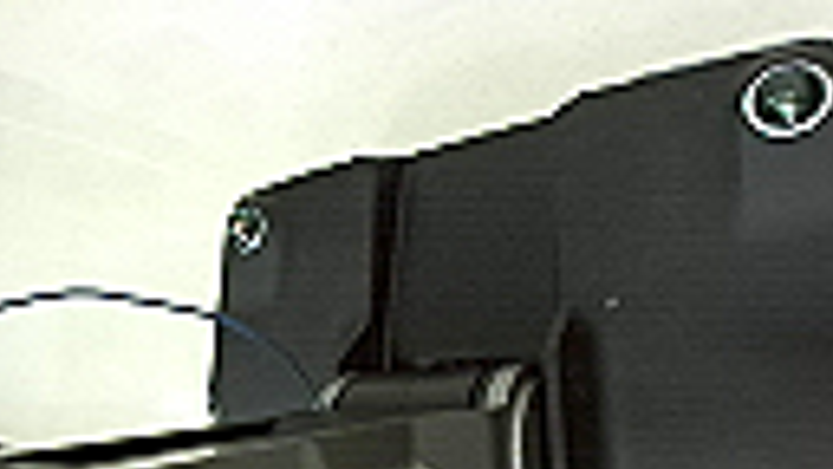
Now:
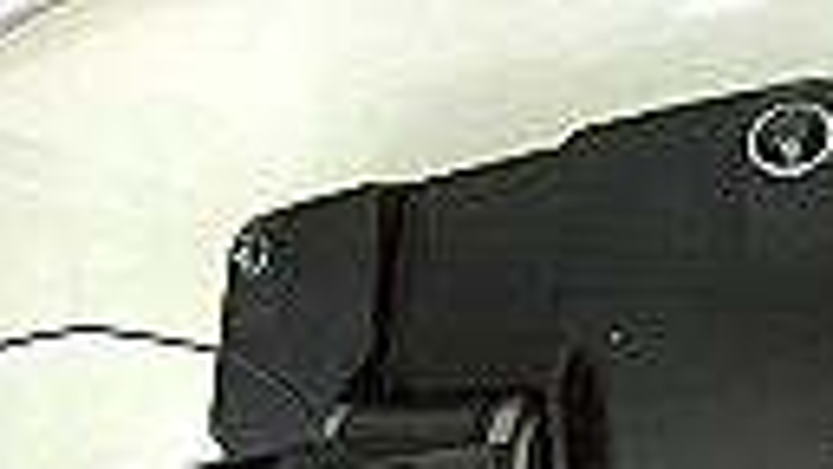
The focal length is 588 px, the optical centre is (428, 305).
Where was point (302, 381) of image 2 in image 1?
[301, 350]
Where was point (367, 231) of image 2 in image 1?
[362, 204]
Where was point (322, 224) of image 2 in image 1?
[316, 198]
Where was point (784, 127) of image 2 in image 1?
[779, 88]
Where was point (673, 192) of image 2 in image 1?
[668, 155]
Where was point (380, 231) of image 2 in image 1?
[375, 204]
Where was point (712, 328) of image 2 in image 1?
[707, 291]
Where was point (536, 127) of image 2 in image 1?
[531, 96]
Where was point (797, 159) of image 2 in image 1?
[792, 120]
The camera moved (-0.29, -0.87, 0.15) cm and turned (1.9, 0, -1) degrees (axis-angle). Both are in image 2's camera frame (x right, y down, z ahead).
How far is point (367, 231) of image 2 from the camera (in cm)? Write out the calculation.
In image 1: (362, 204)
Lens distortion: small
With the camera's turn undone = (362, 204) rotated by (-1.9, 0, 1) degrees = (364, 223)
Shift in y = 223 - 231 = -8 px, too small to triangulate
Depth ≈ 61.5 cm
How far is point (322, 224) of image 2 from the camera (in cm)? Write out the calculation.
In image 1: (316, 198)
Lens distortion: small
With the camera's turn undone = (316, 198) rotated by (-1.9, 0, 1) degrees = (318, 216)
Shift in y = 216 - 224 = -8 px, too small to triangulate
Depth ≈ 65.1 cm
